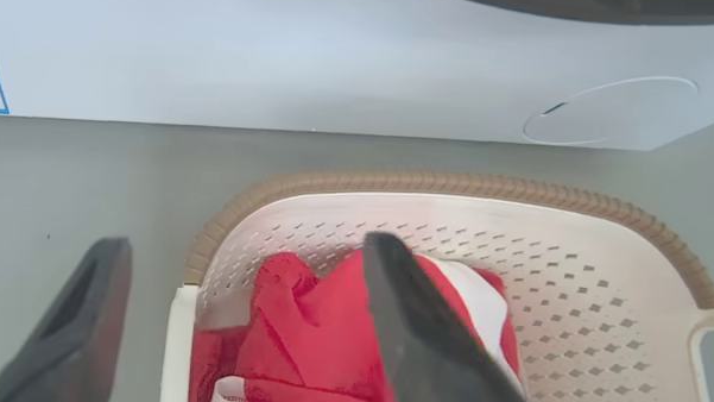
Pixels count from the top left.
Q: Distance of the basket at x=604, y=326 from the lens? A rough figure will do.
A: 37 centimetres, roughly.
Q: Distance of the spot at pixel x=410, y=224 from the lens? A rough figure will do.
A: 33 centimetres, roughly.
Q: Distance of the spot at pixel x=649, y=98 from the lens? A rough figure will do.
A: 43 centimetres, roughly.
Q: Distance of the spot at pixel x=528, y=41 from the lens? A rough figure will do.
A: 32 centimetres, roughly.
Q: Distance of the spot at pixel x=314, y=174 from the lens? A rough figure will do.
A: 28 centimetres, roughly.
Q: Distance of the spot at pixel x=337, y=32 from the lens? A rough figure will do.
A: 29 centimetres, roughly.
